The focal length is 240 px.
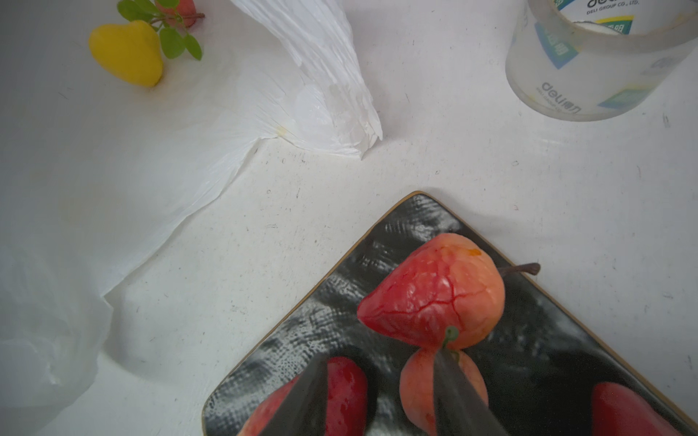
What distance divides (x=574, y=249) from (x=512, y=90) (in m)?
0.120

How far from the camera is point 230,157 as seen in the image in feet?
0.772

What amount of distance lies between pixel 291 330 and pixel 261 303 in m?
0.036

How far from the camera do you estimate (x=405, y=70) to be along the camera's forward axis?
22.0 centimetres

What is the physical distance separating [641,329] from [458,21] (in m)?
0.253

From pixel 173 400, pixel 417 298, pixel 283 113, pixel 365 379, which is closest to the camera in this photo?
pixel 417 298

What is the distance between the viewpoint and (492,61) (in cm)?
20.3

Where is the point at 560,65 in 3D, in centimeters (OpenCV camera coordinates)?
(12.3, -8.9, 14.9)

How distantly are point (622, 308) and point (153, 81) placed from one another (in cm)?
46.2

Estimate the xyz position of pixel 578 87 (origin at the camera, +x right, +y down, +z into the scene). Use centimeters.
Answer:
(13.6, -7.7, 15.1)

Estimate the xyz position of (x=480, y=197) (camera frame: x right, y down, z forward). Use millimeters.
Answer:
(85, -15, 170)

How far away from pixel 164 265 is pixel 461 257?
24.1 cm

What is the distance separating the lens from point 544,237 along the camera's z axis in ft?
0.504

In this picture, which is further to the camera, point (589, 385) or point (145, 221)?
point (145, 221)

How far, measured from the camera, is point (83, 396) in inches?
7.61

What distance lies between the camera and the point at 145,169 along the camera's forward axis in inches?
10.12

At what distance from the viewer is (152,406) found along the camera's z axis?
0.583 feet

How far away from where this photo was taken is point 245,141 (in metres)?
0.237

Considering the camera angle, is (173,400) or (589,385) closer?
(589,385)

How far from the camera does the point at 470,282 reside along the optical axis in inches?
4.02

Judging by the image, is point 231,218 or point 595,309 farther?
point 231,218

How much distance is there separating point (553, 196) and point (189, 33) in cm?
43.0

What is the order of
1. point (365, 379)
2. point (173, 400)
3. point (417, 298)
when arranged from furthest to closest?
point (173, 400) → point (365, 379) → point (417, 298)
